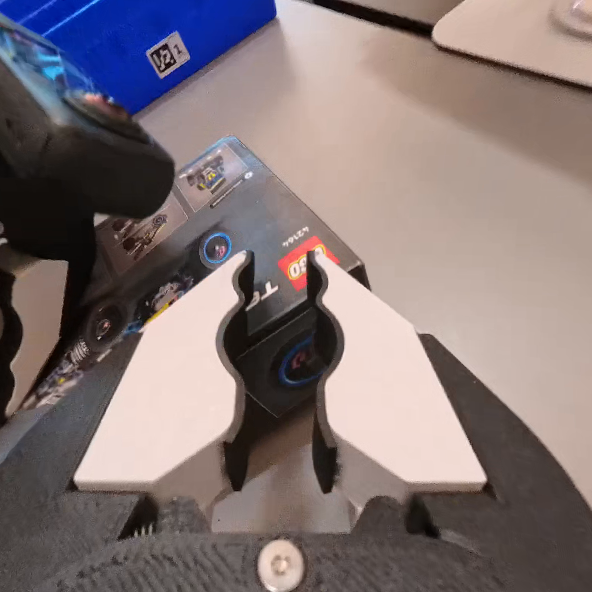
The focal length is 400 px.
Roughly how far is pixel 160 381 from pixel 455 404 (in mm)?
58

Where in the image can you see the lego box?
(243, 243)

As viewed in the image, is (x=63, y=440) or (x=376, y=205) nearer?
(x=63, y=440)

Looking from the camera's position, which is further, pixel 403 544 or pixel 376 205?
pixel 376 205

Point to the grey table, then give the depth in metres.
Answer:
(472, 228), 0.239 metres

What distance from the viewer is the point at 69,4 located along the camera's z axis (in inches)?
19.06

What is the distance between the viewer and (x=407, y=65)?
13.19 inches

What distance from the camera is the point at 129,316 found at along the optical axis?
0.630 feet

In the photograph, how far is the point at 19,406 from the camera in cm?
19.5

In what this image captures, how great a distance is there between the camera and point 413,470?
6.6 cm

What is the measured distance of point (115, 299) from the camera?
202 mm

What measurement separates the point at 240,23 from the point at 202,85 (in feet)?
0.274

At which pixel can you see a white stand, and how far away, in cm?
[574,39], 28.9 cm

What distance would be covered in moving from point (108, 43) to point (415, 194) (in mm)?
330

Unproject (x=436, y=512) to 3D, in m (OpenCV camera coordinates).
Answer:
(0.021, 0.032, 0.061)

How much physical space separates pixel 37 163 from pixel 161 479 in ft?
0.287

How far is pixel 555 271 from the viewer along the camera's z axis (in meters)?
0.212

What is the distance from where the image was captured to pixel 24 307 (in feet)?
0.593

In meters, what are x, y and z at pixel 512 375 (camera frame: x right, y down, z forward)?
(0.102, 0.037, 0.192)
